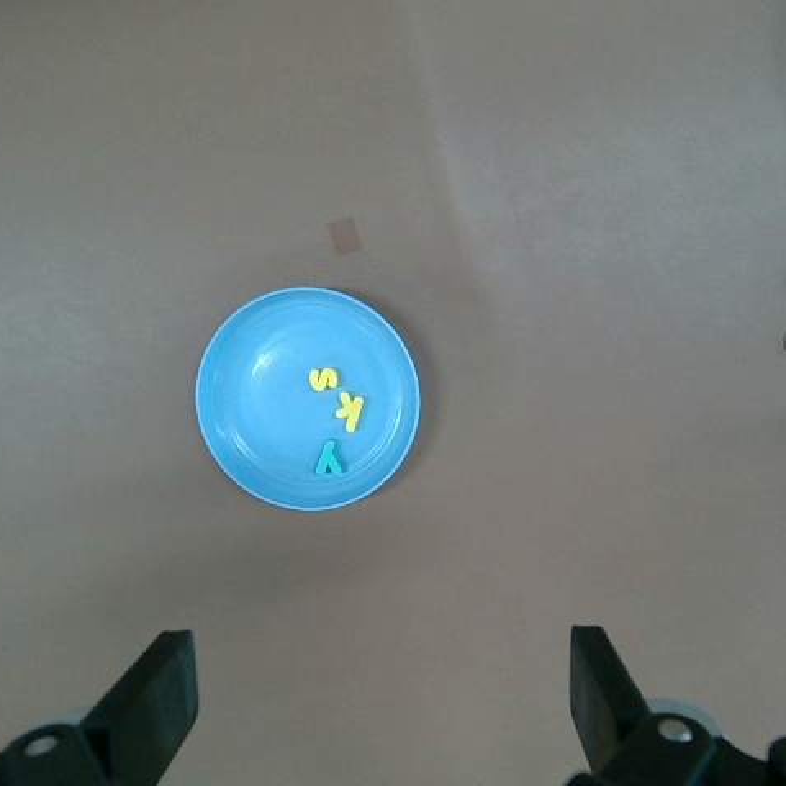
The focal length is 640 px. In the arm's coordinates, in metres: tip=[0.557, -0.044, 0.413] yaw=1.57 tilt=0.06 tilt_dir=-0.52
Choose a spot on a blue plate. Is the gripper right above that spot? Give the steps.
Blue plate: at (269, 426)
Spot straight below the gripper: (429, 402)
Offset right in the image ≈ -0.147 m
Offset up in the image ≈ -0.019 m
Image right, in the arm's axes = (cos(yaw), sin(yaw)) = (cos(1.57), sin(1.57)) = (0.001, 1.000)
Image up, in the arm's axes = (-sin(yaw), cos(yaw)) = (-1.000, 0.001)
Move = offset right × image right + offset up × image up = -0.147 × (0.001, 1.000) + (-0.019) × (-1.000, 0.001) = (0.019, -0.147) m
New position = tip + move = (0.557, -0.044) + (0.019, -0.147) = (0.576, -0.191) m
Length of the move = √(0.019² + (-0.147)²) = 0.148 m
Lined up (within 0.02 m)? 0.148 ≥ 0.02, so no
